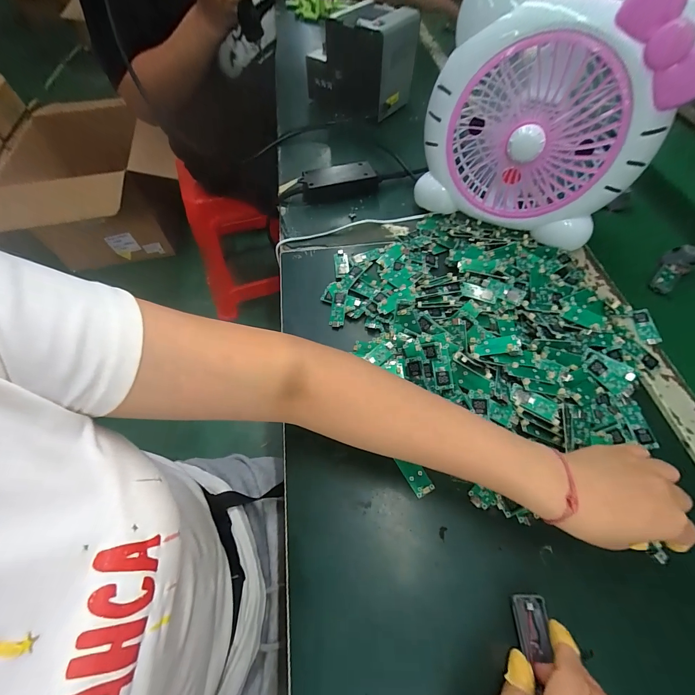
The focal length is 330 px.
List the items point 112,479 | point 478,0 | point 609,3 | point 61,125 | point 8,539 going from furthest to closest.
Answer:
point 61,125 → point 478,0 → point 609,3 → point 112,479 → point 8,539

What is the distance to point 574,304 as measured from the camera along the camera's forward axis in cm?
39.8

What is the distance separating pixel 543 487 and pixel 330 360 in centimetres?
17.6

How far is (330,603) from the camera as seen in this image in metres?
0.271

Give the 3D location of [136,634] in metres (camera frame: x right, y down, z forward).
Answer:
(-0.101, 0.137, 0.159)

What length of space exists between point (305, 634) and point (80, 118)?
1.773 metres

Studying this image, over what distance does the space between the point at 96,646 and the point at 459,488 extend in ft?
0.892

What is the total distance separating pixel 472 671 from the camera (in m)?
0.245

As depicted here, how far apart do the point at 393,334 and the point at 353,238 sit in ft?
0.620

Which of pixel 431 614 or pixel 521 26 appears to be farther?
pixel 521 26

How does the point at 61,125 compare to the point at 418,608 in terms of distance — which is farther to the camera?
the point at 61,125

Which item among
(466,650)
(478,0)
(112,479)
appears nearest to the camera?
(112,479)

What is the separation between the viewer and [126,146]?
1245 mm

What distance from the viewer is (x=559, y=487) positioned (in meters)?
0.230

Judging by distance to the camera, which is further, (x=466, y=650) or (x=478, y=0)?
(x=478, y=0)

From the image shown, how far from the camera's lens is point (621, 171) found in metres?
0.367

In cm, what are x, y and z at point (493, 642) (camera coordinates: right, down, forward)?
(11.1, 22.5, 25.2)

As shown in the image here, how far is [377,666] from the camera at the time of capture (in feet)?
0.821

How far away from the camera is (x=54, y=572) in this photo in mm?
142

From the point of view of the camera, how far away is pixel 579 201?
1.324ft

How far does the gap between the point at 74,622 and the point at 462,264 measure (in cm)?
45.5

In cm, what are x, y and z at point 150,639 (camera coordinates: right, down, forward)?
(-10.0, 14.8, 16.8)

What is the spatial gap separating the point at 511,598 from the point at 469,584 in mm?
31
